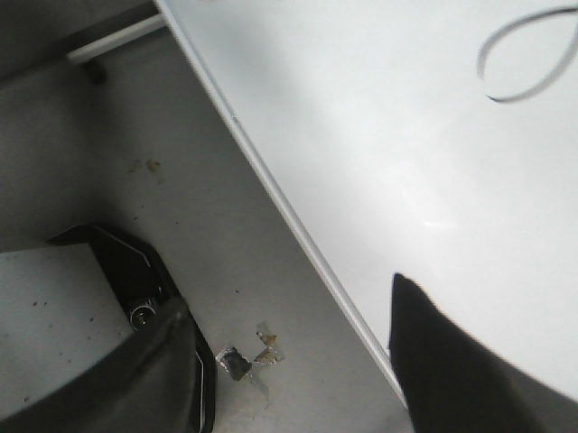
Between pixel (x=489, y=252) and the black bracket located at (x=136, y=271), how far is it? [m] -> 0.80 metres
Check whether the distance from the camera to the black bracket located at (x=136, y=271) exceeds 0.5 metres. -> yes
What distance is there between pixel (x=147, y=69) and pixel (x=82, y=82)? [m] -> 0.17 metres
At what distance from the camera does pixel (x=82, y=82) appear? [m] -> 1.21 metres
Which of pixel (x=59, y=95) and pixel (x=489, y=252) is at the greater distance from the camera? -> pixel (x=59, y=95)
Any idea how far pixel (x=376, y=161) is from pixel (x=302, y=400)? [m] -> 0.86 metres
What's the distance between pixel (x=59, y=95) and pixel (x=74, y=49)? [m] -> 0.13 metres
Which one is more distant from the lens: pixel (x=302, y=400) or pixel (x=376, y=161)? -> pixel (x=302, y=400)
